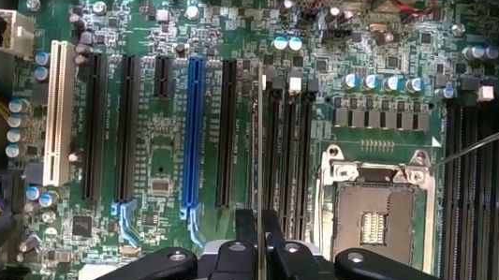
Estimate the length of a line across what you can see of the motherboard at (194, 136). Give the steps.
Actual size ≈ 27.5 cm
Opposite edges: (8, 147), (447, 122)
Apparent size = √((447 − 8)² + (147 − 122)²) = 440 px
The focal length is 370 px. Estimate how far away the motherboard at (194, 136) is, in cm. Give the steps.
Depth = focal length × actual size / apparent size = 370 × 27.5 / 440 = 23.1 cm
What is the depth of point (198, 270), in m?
0.107
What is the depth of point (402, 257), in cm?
23.1
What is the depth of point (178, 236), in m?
0.231
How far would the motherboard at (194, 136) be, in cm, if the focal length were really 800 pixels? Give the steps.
Depth = focal length × actual size / apparent size = 800 × 27.5 / 440 = 50.0 cm
